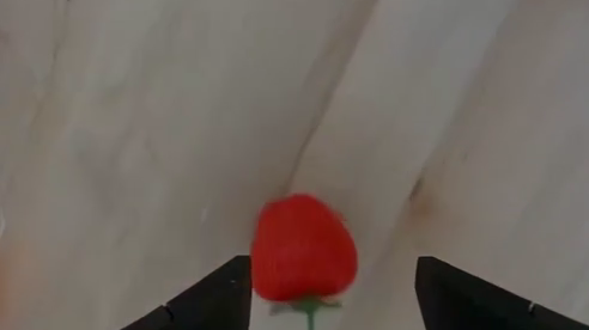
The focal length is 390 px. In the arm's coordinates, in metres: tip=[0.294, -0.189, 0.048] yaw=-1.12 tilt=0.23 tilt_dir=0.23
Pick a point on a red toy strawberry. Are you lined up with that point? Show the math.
Red toy strawberry: at (303, 248)
Spot straight below the gripper: (324, 255)
Offset right in the image ≈ -0.008 m
Offset up in the image ≈ 0.003 m
Image right, in the arm's axes = (cos(yaw), sin(yaw)) = (cos(-1.12), sin(-1.12)) = (0.436, -0.900)
Image up, in the arm's axes = (-sin(yaw), cos(yaw)) = (0.900, 0.436)
Move = offset right × image right + offset up × image up = -0.008 × (0.436, -0.900) + 0.003 × (0.900, 0.436) = (-0.001, 0.009) m
New position = tip + move = (0.294, -0.189) + (-0.001, 0.009) = (0.293, -0.180) m
Distance to move = √((-0.001)² + 0.009²) = 0.009 m
Lined up (within 0.02 m)? 0.009 < 0.02, so yes
